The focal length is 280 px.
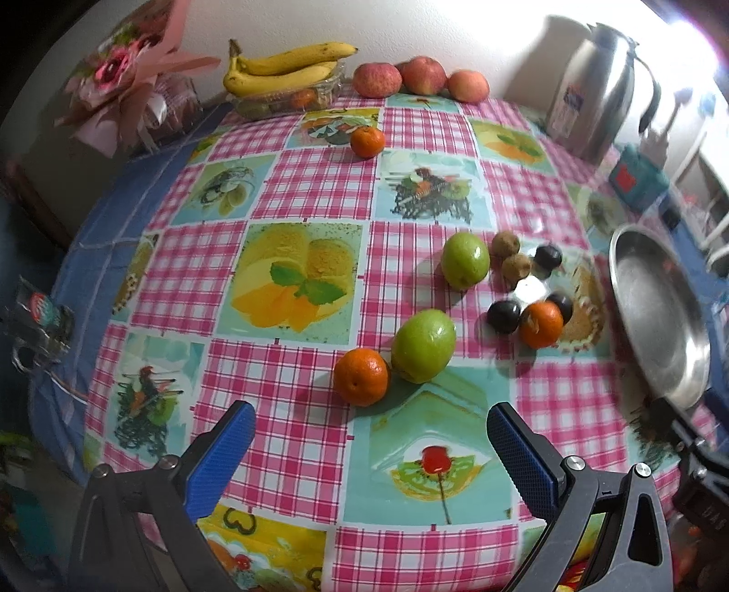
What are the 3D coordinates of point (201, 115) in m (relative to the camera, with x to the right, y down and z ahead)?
(-0.349, -0.428, 0.385)

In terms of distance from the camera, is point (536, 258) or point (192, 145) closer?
point (536, 258)

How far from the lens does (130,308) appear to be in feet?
0.732

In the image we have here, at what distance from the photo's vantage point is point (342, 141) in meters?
0.298

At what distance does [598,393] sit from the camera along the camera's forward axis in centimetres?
17.9

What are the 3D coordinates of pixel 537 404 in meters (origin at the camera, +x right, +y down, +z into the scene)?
(0.130, 0.065, 0.180)

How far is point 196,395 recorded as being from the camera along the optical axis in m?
0.188

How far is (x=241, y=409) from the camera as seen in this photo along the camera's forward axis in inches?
3.70

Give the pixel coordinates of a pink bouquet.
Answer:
(123, 87)

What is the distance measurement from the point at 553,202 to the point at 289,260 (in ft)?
0.996

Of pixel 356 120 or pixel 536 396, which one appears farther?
pixel 356 120

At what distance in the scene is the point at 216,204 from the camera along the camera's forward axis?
0.878 feet

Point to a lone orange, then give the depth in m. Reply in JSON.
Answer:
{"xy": [367, 141], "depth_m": 0.261}

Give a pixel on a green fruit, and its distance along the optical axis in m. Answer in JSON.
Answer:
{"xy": [424, 345], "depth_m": 0.166}

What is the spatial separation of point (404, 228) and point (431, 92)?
0.325m

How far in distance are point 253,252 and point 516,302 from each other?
23.1 centimetres

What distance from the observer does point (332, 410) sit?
18.4cm

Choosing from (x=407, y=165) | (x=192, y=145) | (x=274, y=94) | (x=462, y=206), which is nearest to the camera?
(x=462, y=206)

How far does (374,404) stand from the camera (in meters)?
0.186

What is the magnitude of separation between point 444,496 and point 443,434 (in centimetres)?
4.4
